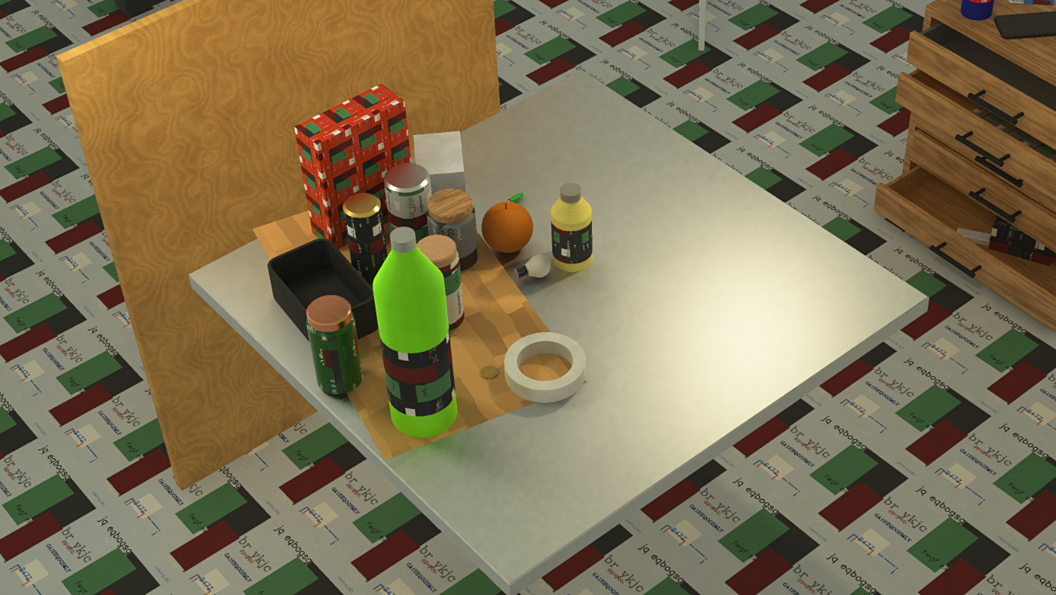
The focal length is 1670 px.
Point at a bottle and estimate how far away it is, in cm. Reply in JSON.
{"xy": [572, 229], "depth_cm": 235.4}
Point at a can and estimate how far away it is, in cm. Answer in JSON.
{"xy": [365, 234], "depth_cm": 233.4}
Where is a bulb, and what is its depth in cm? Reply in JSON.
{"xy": [533, 267], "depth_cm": 238.1}
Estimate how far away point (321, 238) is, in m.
2.393
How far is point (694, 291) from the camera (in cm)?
236.7
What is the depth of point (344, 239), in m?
2.462
